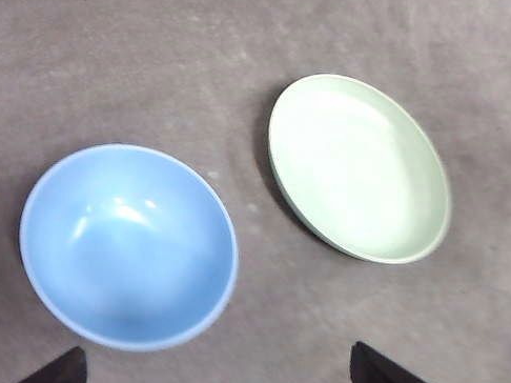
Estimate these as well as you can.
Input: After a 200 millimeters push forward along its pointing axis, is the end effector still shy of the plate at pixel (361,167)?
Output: yes
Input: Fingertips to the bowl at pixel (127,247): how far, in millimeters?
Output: 233 millimeters
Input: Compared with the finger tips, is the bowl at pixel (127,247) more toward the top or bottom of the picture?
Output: top
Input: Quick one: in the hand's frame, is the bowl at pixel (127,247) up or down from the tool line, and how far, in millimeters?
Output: down: 52 millimeters
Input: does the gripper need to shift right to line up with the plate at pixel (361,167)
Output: yes
